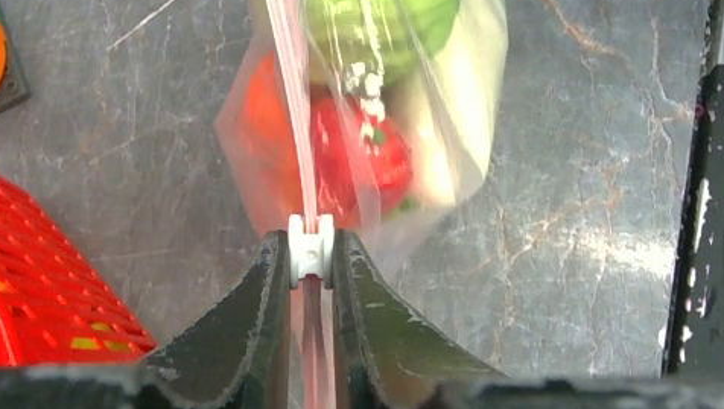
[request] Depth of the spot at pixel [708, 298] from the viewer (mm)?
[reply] 404
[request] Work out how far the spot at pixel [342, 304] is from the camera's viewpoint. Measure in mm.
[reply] 103
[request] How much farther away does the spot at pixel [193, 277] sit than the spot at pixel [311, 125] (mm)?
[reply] 294
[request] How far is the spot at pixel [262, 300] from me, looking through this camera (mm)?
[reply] 101
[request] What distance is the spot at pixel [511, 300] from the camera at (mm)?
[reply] 416
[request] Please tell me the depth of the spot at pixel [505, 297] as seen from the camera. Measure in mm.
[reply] 417
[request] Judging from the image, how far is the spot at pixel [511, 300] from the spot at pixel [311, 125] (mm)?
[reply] 300
